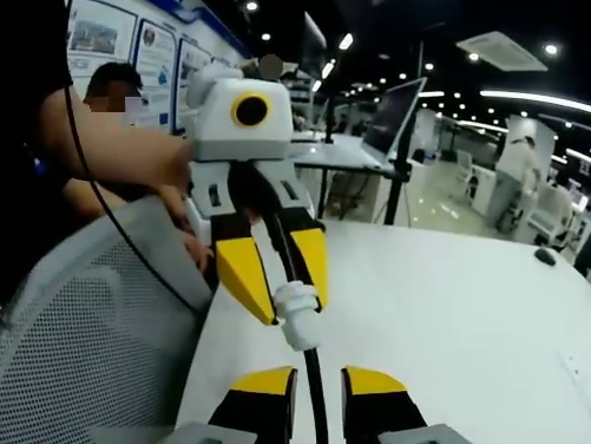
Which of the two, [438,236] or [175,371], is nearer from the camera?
[175,371]

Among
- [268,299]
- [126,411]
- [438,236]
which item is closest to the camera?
[268,299]

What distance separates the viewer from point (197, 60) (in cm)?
233.2

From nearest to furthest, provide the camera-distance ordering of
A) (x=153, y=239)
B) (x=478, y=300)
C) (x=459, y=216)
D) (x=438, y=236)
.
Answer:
(x=153, y=239) → (x=478, y=300) → (x=438, y=236) → (x=459, y=216)

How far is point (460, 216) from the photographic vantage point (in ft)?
10.262

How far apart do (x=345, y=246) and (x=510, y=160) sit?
3.362 meters

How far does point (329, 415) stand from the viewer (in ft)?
0.598

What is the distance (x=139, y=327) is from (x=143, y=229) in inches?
4.28

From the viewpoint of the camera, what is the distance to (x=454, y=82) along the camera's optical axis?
386.6cm

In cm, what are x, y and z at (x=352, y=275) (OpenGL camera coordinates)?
(9.4, -8.9, -40.2)

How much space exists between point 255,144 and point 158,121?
91.70 inches

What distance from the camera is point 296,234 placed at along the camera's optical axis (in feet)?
0.483

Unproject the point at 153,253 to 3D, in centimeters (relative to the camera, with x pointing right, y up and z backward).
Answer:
(-16.4, -3.2, -25.4)

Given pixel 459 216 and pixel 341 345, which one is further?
pixel 459 216

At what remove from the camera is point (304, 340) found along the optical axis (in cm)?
10.3

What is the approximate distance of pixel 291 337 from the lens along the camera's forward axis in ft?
0.345

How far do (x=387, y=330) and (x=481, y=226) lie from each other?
3.693 meters

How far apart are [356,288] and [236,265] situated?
288 mm

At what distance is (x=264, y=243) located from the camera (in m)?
0.472

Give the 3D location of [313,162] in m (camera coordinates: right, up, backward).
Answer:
(0.038, 0.133, -0.545)

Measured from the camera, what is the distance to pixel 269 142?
187mm

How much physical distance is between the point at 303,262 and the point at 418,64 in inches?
29.14

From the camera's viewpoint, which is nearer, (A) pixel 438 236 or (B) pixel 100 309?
(B) pixel 100 309
